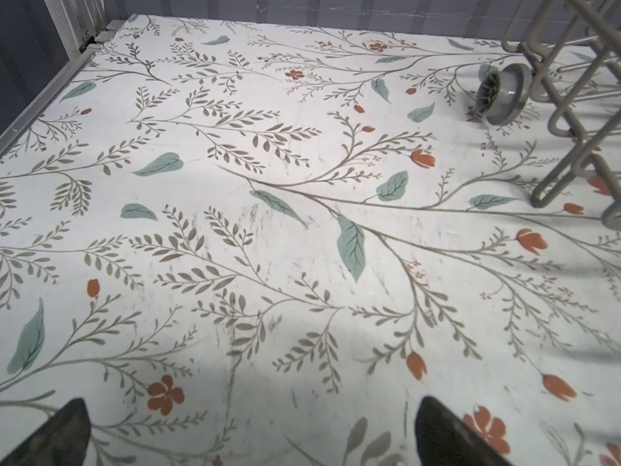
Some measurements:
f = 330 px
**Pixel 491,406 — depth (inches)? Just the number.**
5.8

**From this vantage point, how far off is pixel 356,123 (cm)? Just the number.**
25.1

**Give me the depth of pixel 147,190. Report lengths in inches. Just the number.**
7.4

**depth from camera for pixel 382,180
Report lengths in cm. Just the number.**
21.8

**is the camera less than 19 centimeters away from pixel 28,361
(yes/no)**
yes

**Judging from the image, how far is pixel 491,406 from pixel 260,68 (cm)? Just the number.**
26.7

